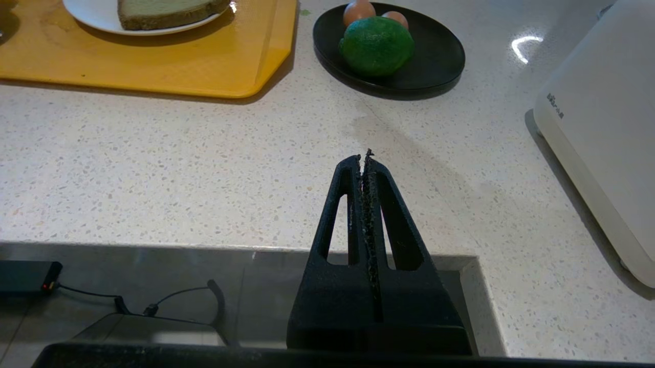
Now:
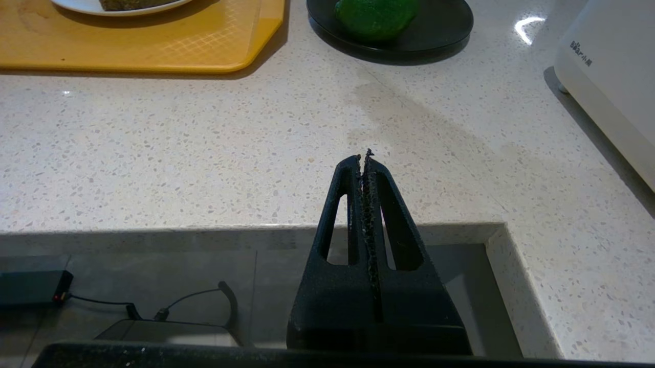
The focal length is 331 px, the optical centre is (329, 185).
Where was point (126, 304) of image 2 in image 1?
[114, 297]
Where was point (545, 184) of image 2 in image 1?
[516, 222]
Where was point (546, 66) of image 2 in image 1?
[527, 109]
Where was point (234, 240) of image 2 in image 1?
[237, 259]
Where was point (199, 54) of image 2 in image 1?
[210, 77]
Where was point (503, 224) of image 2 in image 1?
[476, 257]
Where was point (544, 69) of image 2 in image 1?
[525, 112]
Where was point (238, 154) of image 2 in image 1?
[243, 179]
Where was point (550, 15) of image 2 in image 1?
[536, 58]
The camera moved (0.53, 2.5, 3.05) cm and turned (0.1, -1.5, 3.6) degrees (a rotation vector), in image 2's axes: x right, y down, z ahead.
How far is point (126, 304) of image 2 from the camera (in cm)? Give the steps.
Same point in image 1: (114, 297)
Lens distortion: small
Without the rotation = (114, 297) rotated by (-0.1, 1.5, -3.6) degrees = (133, 309)
Shift in x = 133 - 126 = 7 px, too small to triangulate
Depth by eye ≈ 98.8 cm
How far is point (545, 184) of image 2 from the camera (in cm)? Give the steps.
Same point in image 1: (516, 222)
Lens distortion: small
Without the rotation = (516, 222) rotated by (-0.1, 1.5, -3.6) degrees = (530, 211)
Shift in y = 211 - 184 = 27 px
Pixels from centre = 211 - 185 = 26 px
Depth = (focal length * move down - pixels from centre * move ahead) / shift = (331 * 2.5 - 26 * 3.05) / 27 = (827.5 - 79.3) / 27 = 748.2 / 27 = 27.7 cm
